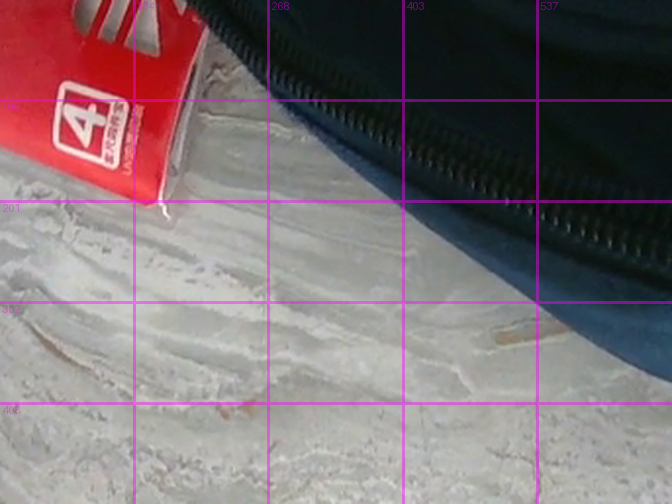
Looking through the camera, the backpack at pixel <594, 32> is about 0.154 meters away.
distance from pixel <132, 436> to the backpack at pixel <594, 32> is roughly 0.152 meters
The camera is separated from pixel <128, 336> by 0.206 meters.
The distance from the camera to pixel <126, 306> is 0.206 meters.
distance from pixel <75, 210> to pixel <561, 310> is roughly 0.134 meters
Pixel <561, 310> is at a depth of 0.145 meters.
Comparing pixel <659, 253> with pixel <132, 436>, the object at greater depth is pixel <132, 436>.
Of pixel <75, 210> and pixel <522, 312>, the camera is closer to pixel <522, 312>.
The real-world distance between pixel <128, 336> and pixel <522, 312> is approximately 0.105 meters.
